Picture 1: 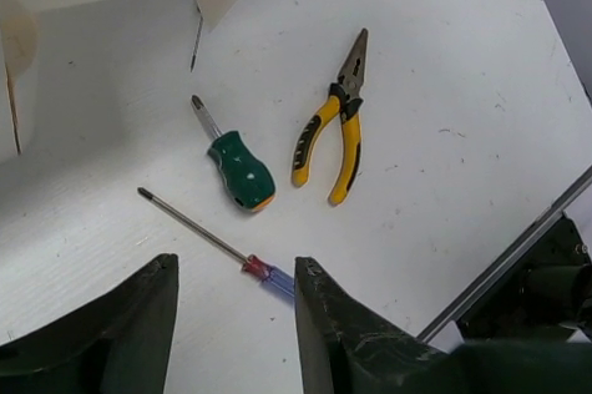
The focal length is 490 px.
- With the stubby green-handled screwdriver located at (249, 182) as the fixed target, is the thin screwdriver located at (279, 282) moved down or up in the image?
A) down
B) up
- B
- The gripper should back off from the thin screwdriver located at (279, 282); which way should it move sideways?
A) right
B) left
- B
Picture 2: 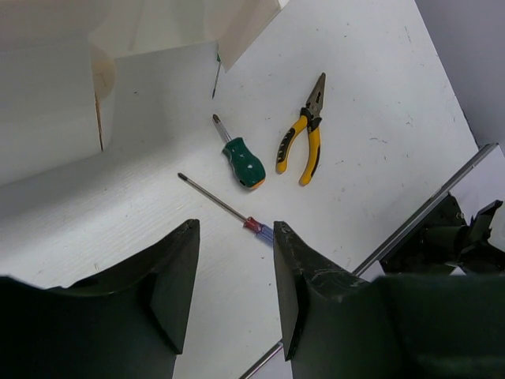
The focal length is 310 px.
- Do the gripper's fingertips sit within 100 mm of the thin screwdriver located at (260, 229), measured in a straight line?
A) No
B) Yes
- A
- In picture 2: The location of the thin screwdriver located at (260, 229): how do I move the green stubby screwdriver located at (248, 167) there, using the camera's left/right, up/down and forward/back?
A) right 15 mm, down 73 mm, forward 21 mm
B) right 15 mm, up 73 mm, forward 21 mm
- A
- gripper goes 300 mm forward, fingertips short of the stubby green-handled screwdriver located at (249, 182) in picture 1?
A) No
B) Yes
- A
